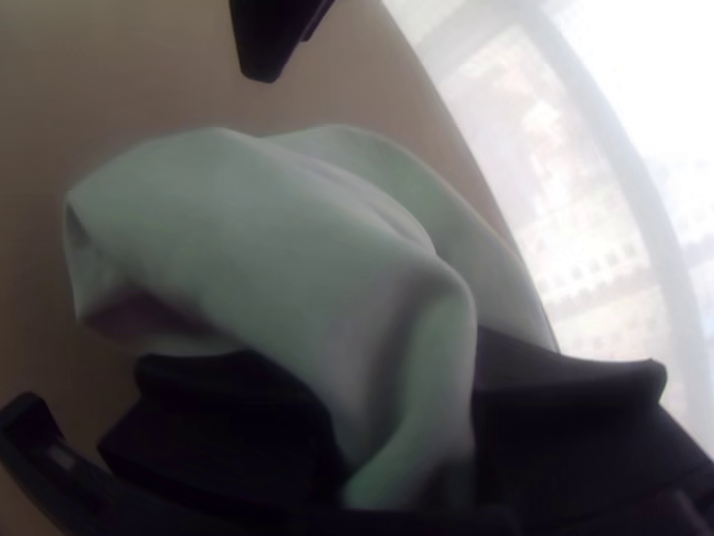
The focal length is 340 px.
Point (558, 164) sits 48.3cm from the camera.
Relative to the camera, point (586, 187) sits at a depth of 45.8cm.
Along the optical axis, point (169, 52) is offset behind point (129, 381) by 5.8cm.
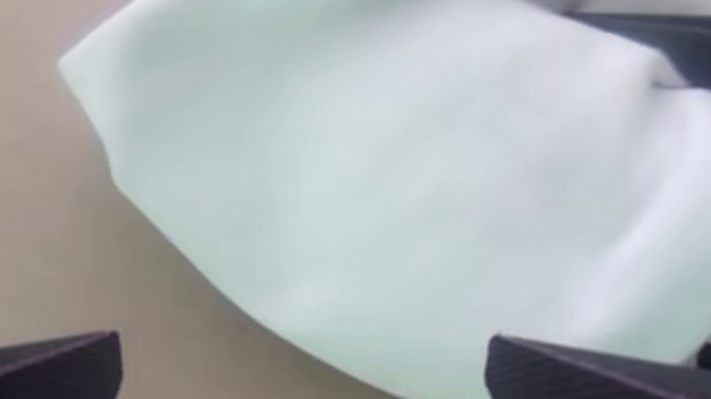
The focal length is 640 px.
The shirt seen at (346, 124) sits 14.2cm from the camera.
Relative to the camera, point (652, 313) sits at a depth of 12.6cm.
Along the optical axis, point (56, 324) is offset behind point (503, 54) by 3.7cm.
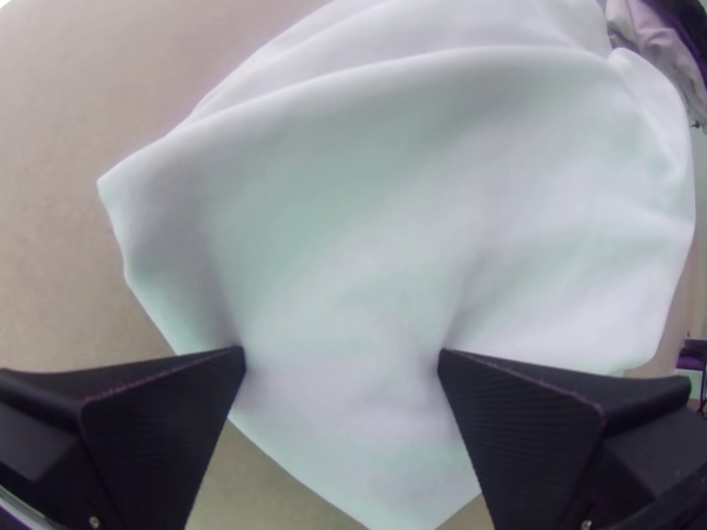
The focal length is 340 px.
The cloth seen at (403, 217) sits 11.6cm from the camera.
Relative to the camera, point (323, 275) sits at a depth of 11.2cm.
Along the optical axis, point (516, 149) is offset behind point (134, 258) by 2.1cm.
